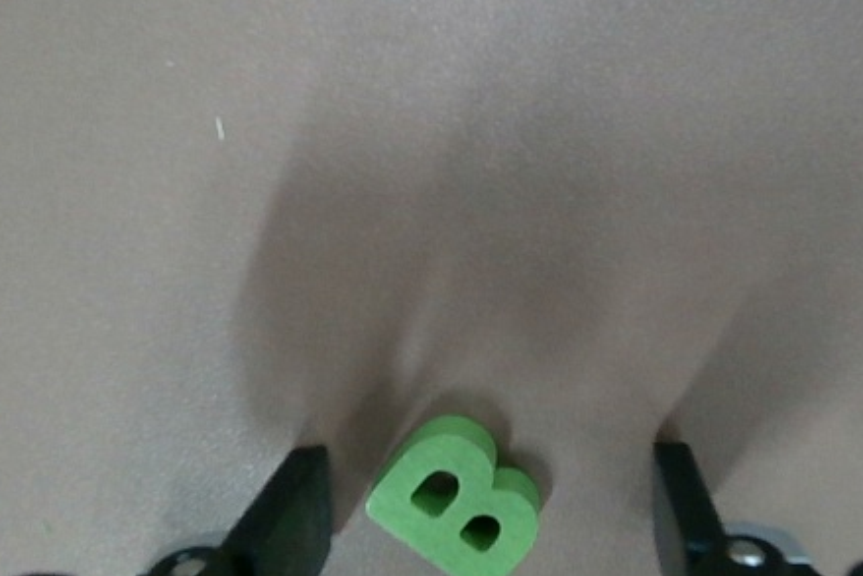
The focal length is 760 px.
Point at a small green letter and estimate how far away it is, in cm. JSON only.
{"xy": [464, 512], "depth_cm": 14.5}
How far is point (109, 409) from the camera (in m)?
0.15
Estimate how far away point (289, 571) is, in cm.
12.9
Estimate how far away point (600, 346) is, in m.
0.15
